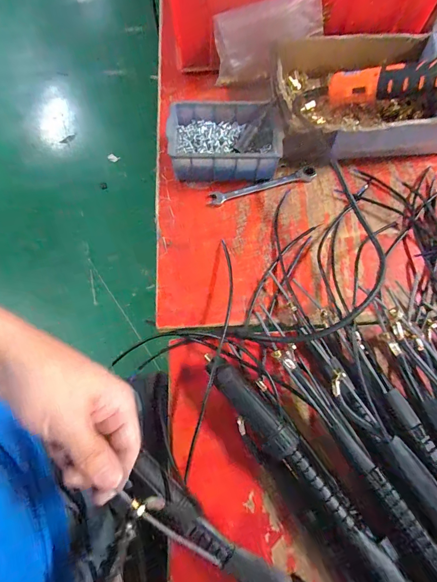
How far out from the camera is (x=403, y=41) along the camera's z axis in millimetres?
487

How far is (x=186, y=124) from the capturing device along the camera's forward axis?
1.502 ft

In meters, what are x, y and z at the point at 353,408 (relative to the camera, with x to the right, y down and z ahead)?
(0.133, 0.116, 0.327)

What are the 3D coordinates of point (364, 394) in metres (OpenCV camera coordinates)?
(0.143, 0.102, 0.325)

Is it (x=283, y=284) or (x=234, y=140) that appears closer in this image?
(x=283, y=284)

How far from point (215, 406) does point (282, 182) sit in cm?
30.8

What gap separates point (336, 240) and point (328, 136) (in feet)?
0.444

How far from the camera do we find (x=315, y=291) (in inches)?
15.67

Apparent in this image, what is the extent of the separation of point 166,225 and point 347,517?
0.361 meters

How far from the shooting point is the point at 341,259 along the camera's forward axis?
1.356 feet

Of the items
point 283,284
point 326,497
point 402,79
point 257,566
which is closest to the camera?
point 257,566

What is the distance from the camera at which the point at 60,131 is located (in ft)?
5.309

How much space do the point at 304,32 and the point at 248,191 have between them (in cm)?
25.6

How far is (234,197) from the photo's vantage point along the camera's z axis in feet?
1.477

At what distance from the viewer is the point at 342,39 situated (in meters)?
0.487

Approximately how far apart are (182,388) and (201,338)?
0.192ft

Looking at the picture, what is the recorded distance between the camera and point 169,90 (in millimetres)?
529

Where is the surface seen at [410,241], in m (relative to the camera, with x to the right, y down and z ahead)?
(0.243, -0.062, 0.418)

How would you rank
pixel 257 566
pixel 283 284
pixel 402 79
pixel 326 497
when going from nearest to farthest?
pixel 257 566 → pixel 326 497 → pixel 283 284 → pixel 402 79

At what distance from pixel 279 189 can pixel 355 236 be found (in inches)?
4.71

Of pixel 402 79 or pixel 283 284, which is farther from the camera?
pixel 402 79

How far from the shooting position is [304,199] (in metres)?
0.449

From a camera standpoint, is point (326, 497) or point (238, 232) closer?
point (326, 497)
